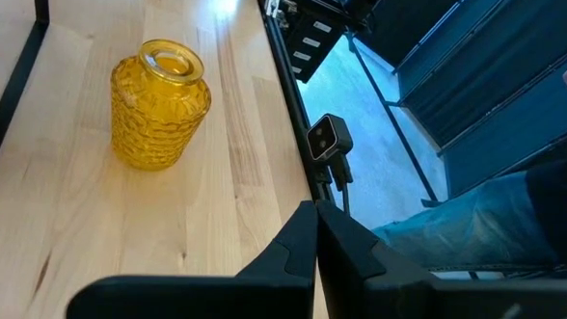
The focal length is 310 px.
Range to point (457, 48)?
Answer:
about 2.34 m
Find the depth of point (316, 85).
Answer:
about 2.13 m
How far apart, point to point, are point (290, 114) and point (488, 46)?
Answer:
about 2.37 m
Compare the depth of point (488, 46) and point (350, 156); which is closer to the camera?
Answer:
point (350, 156)
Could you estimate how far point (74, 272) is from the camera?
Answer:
about 0.20 m
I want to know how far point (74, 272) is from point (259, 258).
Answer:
about 0.20 m
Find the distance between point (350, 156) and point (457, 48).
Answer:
about 1.33 m
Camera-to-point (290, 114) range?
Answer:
about 0.43 m
